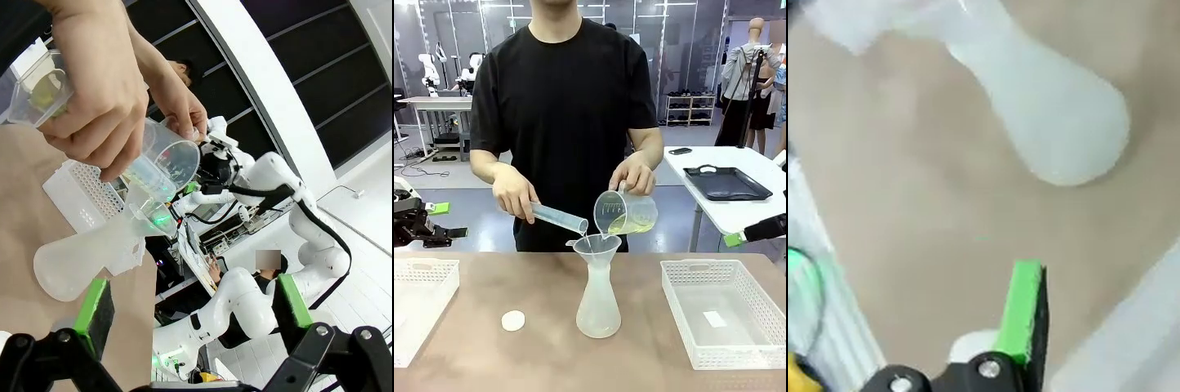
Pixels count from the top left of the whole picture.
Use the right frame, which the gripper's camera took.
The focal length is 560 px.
In this image, the depth of the spot at (x=854, y=133) is roughly 69.7 centimeters.
Relative to the camera, the spot at (x=948, y=112) sits at a depth of 60.7 centimeters.
The photo places the spot at (x=1143, y=146) at a depth of 44.9 centimeters.
From the look of it, the spot at (x=886, y=258) is 58.1 centimeters from the camera.
Between the spot at (x=970, y=222) and the spot at (x=895, y=146), the more distant from the lens is the spot at (x=895, y=146).
The spot at (x=984, y=200) is at a depth of 53.1 centimeters.
